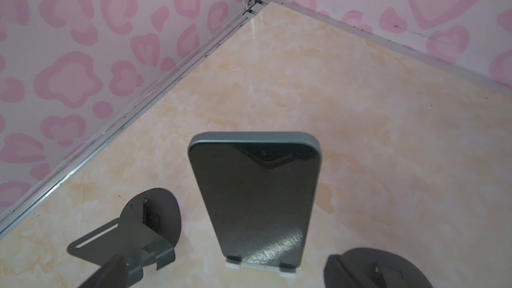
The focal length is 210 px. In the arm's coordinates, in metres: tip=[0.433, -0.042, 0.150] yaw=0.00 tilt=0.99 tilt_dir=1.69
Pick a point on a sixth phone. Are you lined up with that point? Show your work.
Sixth phone: at (252, 192)
Where the gripper would land, going straight down: (247, 270)
Error right in the picture ≈ 0.015 m
Error up in the picture ≈ 0.038 m
Picture right, in the arm's axes = (cos(yaw), sin(yaw)) = (cos(0.00), sin(0.00)) = (1.000, 0.000)
Picture up, in the arm's axes = (-sin(yaw), cos(yaw)) = (0.000, 1.000)
Move = error right × picture right + error up × picture up = 0.015 × (1.000, 0.000) + 0.038 × (0.000, 1.000) = (0.015, 0.038) m
New position = tip + move = (0.433, -0.042) + (0.015, 0.038) = (0.448, -0.004) m
Length of the move = √(0.015² + 0.038²) = 0.041 m
Lined up (within 0.02 m)? 0.041 ≥ 0.02, so no
